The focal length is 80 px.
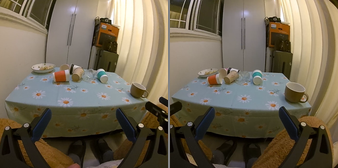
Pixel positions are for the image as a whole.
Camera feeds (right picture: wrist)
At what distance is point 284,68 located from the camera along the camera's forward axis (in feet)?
4.343

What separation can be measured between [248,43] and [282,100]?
161.6cm

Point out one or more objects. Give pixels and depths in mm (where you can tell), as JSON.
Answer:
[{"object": "orange-banded cup", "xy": [214, 80], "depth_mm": 443}, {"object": "teal-banded cup", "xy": [257, 77], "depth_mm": 476}, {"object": "plain brown paper cup", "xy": [231, 77], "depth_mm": 484}, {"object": "brown mug", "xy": [294, 92], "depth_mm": 301}, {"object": "clear glass", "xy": [244, 76]}]

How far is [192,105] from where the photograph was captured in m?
0.294

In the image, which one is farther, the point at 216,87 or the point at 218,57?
the point at 218,57

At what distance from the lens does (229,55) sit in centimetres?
172.2

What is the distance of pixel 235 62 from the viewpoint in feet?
5.871

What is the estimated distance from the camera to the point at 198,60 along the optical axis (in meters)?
0.891

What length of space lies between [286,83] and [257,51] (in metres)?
1.370

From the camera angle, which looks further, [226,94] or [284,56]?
[284,56]

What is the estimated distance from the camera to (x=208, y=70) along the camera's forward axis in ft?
2.334

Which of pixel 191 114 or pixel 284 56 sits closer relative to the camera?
pixel 191 114

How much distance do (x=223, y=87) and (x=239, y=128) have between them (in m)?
0.250

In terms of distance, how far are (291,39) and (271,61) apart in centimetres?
61.0

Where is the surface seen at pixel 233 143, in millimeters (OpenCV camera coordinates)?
(-133, 417, 426)

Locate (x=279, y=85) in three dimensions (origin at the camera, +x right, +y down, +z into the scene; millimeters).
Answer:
(168, 10, 498)

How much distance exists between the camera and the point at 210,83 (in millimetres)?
451

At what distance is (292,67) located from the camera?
1.279 metres
